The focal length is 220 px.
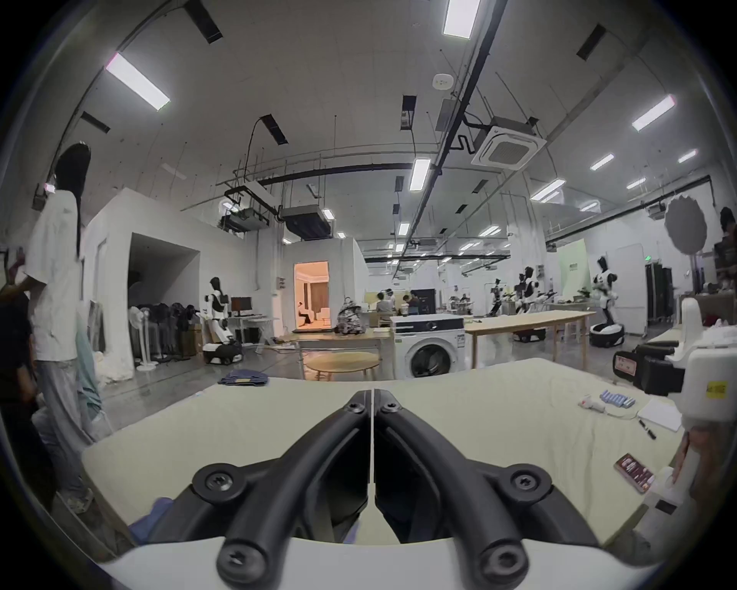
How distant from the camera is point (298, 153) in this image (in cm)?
517.6

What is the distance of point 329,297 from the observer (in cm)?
675.8

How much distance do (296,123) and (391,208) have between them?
17.468ft

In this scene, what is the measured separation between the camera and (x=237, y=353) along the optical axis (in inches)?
133.39

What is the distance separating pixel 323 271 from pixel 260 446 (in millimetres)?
6649

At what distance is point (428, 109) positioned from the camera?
372.5 centimetres

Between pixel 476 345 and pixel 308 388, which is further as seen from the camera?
pixel 476 345

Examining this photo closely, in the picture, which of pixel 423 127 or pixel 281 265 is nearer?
pixel 423 127

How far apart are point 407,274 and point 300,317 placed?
4.38 meters

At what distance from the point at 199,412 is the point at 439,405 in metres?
1.01

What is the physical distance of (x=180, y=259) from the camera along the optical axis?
405.8 cm

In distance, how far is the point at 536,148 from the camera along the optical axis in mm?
2244

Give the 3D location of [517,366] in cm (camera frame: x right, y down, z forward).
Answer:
(89.5, 42.8, 108.1)

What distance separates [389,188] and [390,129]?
311.3cm

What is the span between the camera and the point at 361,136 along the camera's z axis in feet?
15.42

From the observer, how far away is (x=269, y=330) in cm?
587.8

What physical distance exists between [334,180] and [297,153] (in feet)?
6.27

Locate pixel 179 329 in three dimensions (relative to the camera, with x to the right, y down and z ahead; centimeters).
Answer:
(-399.6, 72.0, 346.0)

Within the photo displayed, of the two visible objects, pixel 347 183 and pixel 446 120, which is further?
pixel 347 183

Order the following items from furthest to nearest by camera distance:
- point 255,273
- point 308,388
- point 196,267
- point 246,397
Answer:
1. point 255,273
2. point 196,267
3. point 308,388
4. point 246,397

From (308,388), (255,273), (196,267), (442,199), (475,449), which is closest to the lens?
(475,449)

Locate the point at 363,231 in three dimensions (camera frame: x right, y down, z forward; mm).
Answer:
(-214, -2641, 8788)

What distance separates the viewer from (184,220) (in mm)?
3507
